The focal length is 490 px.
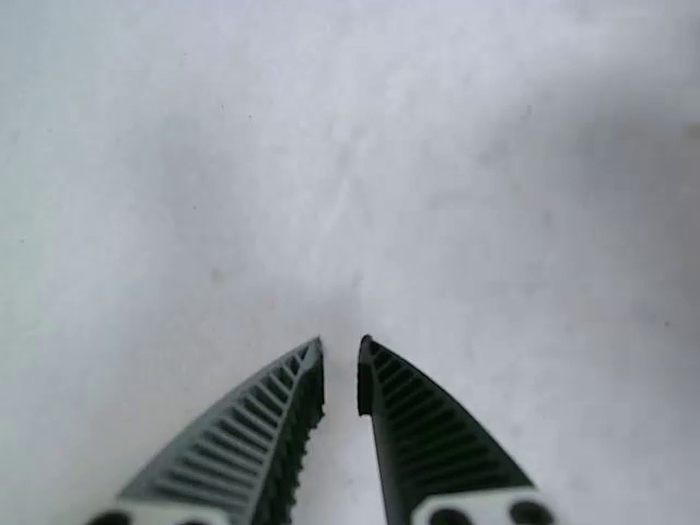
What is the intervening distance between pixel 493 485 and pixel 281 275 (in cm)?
10.4

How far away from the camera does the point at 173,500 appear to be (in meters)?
0.079

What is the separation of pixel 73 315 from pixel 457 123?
15.7cm

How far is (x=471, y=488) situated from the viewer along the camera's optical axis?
8.4 cm

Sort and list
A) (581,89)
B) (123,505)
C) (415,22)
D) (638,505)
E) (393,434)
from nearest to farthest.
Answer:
(123,505)
(393,434)
(638,505)
(581,89)
(415,22)

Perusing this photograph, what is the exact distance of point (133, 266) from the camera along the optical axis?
0.608ft

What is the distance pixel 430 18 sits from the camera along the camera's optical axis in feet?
0.587

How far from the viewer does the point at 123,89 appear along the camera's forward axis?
0.676 ft

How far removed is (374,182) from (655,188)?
86mm

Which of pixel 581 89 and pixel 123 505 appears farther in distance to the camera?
pixel 581 89

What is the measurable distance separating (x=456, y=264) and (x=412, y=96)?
0.062 metres

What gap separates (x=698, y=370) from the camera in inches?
5.31

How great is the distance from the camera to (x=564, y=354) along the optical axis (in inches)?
5.66

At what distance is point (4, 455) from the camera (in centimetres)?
18.0

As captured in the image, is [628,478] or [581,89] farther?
[581,89]

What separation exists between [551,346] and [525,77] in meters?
0.089

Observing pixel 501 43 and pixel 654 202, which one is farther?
pixel 501 43

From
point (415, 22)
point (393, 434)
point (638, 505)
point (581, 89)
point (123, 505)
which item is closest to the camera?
point (123, 505)

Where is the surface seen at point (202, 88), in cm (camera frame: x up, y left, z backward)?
(6.9, 5.8, -19.6)

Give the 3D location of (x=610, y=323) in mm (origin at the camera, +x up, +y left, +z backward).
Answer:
(-18, -75, -143)

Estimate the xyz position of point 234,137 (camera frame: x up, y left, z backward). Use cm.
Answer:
(4.7, 4.3, -18.8)

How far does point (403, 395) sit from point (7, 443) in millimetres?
159

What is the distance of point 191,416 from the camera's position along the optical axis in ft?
0.545
